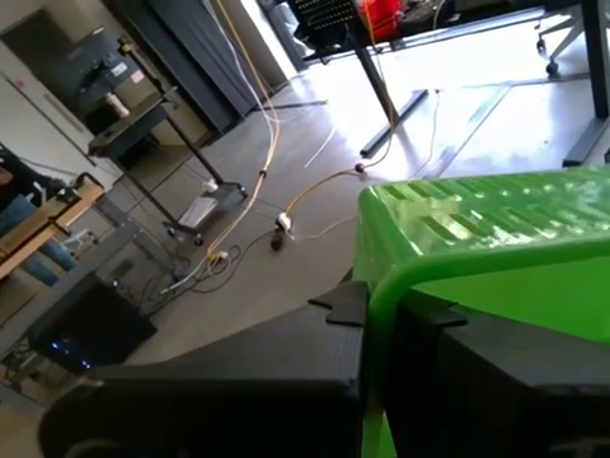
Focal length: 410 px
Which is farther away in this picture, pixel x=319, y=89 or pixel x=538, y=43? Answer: Pixel x=319, y=89
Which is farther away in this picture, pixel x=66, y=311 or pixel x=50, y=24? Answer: Pixel x=50, y=24
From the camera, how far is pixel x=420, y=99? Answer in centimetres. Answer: About 265cm
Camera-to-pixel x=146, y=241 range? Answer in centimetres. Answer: About 256cm
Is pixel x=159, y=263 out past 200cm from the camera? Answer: Yes
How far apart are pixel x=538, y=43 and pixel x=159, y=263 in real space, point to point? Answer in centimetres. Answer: About 257cm
